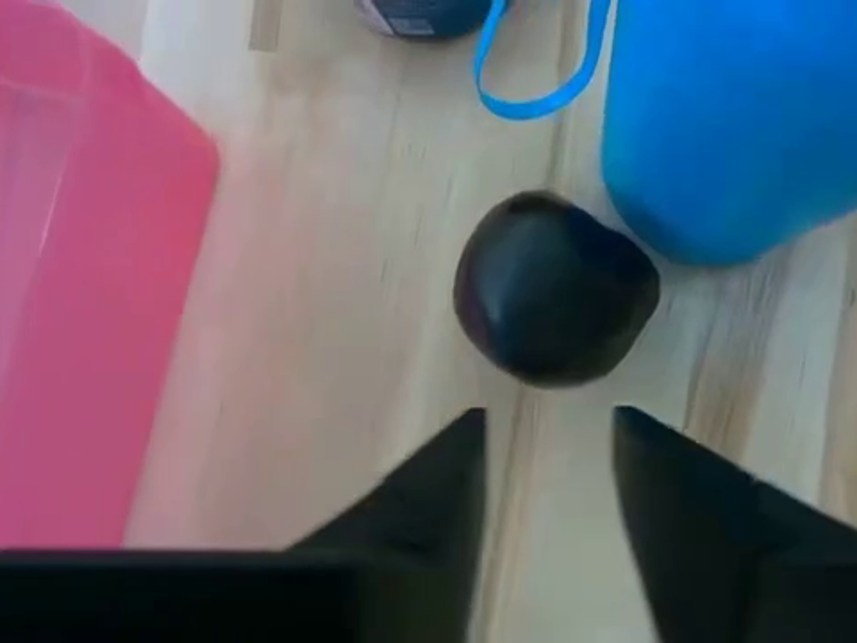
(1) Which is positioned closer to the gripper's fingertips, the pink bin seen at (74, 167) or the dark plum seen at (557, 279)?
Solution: the dark plum
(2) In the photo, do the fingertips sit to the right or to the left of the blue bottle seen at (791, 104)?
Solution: left
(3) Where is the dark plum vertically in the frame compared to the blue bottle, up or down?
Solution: down
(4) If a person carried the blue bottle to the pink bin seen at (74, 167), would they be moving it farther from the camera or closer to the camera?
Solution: farther
